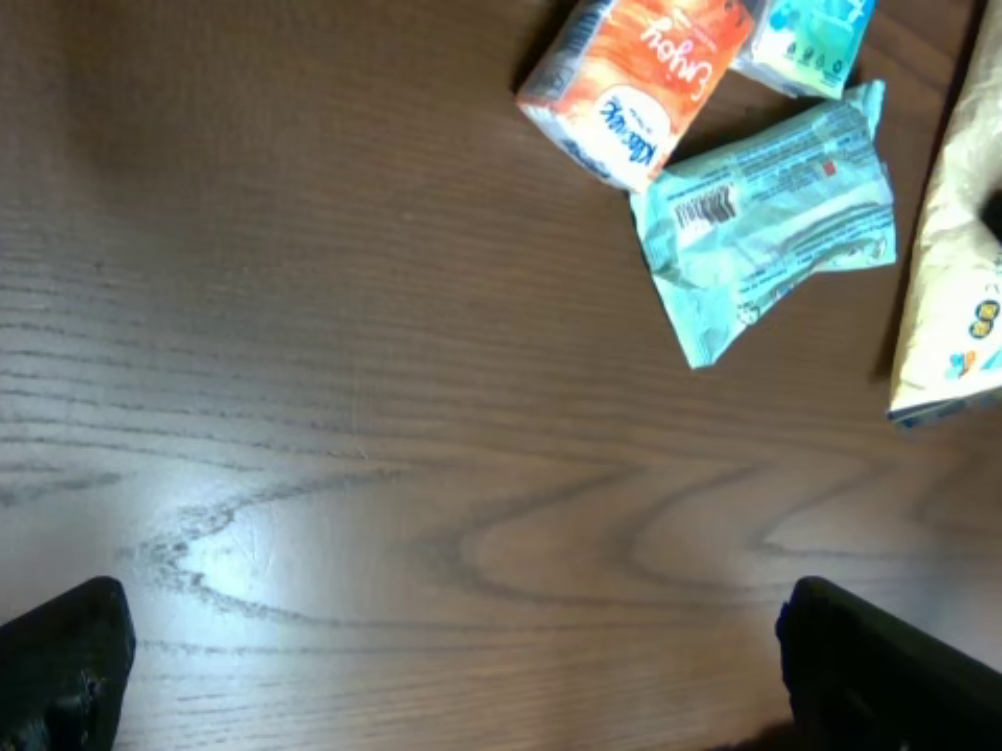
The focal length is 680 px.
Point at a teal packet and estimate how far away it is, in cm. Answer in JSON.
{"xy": [762, 215], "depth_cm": 26.0}
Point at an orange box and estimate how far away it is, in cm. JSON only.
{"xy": [633, 69], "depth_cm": 21.9}
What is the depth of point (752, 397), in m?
0.337
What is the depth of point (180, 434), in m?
0.232
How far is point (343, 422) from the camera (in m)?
0.254
